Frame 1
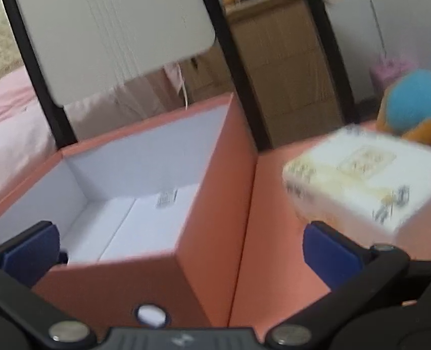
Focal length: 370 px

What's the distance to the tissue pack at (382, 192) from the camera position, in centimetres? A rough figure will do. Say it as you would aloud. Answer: twenty-two centimetres
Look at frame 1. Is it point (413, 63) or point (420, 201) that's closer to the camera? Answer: point (420, 201)
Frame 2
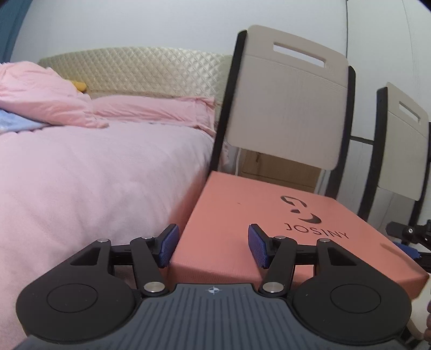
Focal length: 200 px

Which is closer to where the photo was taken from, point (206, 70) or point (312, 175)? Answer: point (312, 175)
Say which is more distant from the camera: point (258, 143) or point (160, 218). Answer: point (258, 143)
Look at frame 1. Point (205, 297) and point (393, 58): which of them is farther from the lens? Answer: point (393, 58)
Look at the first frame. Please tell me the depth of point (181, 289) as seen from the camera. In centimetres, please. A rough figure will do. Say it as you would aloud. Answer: twenty-two centimetres
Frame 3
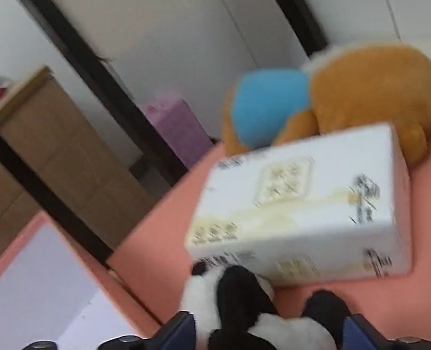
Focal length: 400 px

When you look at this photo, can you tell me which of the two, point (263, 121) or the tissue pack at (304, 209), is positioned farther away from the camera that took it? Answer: point (263, 121)
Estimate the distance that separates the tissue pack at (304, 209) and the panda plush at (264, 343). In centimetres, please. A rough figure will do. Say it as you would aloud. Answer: eight centimetres
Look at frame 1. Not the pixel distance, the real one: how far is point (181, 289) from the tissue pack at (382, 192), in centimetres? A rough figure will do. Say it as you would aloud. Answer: fourteen centimetres
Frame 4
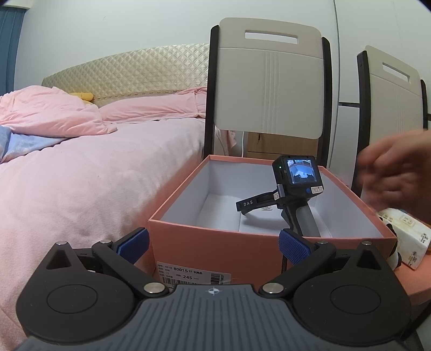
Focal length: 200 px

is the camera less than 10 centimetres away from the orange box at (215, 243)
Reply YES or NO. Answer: NO
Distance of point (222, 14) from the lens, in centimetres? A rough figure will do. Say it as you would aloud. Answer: one hundred five centimetres
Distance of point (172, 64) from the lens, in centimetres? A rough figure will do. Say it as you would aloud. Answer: one hundred fourteen centimetres
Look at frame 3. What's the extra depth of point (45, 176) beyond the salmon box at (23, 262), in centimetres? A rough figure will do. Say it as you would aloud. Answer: forty-eight centimetres
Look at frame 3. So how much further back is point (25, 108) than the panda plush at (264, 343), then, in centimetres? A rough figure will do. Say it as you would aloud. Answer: sixty-four centimetres
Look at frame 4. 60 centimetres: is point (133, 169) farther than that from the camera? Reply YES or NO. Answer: NO
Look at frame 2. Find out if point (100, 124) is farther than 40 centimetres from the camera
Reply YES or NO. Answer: YES
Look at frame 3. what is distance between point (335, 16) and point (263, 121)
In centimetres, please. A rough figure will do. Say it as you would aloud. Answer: thirty-four centimetres
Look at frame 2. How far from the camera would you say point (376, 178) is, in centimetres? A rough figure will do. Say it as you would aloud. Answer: forty-three centimetres
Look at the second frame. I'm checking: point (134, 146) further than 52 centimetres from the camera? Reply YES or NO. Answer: NO
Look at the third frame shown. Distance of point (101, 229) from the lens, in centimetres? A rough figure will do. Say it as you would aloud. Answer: ninety-six centimetres
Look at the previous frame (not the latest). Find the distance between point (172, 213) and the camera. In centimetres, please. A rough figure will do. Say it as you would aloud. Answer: forty centimetres
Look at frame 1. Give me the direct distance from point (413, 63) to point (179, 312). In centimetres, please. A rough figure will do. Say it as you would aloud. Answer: one hundred fourteen centimetres
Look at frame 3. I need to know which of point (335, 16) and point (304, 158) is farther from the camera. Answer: point (335, 16)
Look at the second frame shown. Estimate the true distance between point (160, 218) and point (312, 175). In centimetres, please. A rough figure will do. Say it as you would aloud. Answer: ninety-one centimetres
